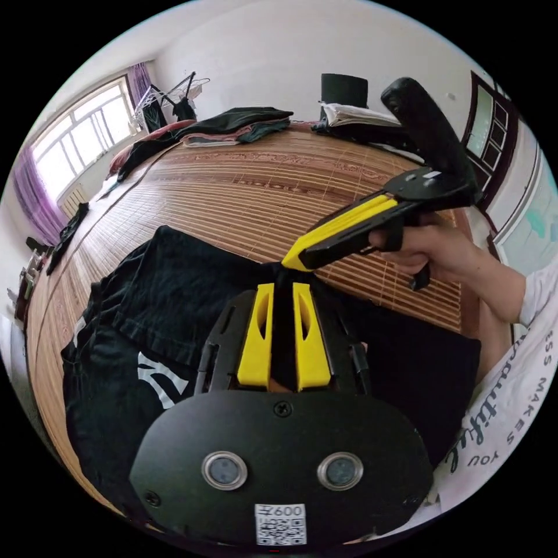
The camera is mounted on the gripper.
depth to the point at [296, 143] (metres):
0.45
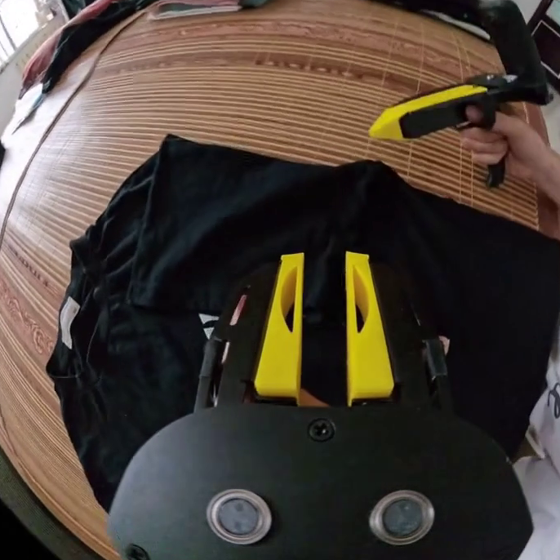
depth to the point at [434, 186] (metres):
0.27
